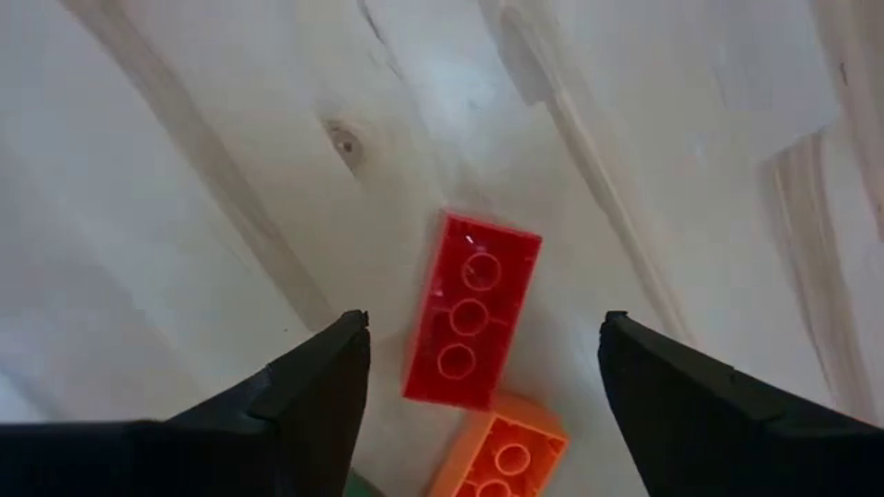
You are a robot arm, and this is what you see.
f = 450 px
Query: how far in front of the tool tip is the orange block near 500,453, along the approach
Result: 0.031 meters
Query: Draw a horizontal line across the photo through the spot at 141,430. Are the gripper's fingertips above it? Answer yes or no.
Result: Yes
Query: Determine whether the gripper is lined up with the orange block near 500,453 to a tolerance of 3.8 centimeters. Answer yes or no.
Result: No
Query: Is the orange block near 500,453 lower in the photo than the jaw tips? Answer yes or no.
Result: Yes
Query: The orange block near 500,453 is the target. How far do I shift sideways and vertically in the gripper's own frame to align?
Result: 0.010 meters right / 0.069 meters down
